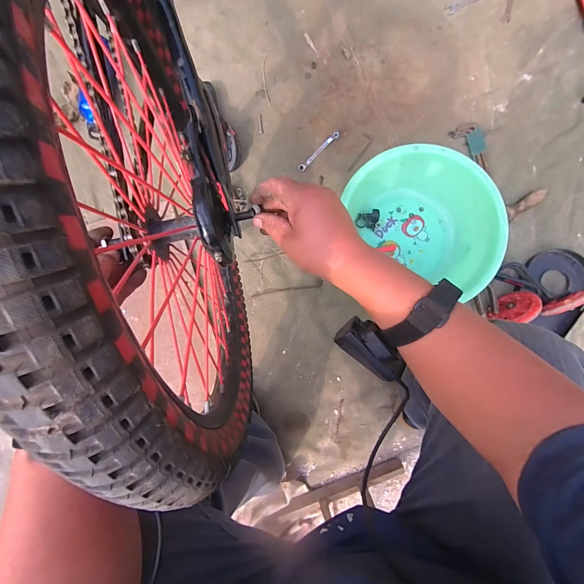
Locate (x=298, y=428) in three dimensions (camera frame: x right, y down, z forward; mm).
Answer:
(16, 333, 731)

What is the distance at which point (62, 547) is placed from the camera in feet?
0.709

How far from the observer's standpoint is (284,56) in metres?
0.775

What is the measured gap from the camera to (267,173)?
0.764 metres

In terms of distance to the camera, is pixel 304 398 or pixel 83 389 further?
pixel 304 398

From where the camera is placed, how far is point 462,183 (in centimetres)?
67.2

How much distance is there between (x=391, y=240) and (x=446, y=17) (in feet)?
2.017

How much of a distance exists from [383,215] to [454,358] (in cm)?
58.5

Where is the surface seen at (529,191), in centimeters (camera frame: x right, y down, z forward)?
(62.2, -26.4, 78.3)

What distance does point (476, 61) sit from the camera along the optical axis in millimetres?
791

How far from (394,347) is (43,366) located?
26.3 cm

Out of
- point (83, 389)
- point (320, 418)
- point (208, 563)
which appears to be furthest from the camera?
point (320, 418)

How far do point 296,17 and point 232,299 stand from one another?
788mm

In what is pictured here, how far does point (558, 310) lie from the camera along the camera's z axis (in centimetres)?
67.7

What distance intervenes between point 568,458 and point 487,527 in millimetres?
156

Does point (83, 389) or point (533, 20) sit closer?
point (83, 389)

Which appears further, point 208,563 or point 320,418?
point 320,418

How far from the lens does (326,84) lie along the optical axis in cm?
78.0

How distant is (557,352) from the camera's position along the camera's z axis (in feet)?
0.934

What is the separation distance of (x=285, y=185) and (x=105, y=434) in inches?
9.64

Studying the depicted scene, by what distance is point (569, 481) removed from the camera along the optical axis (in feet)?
0.590

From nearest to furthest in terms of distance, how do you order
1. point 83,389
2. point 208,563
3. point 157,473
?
point 83,389
point 157,473
point 208,563

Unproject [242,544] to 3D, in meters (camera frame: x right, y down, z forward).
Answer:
(-0.059, 0.301, 0.357)
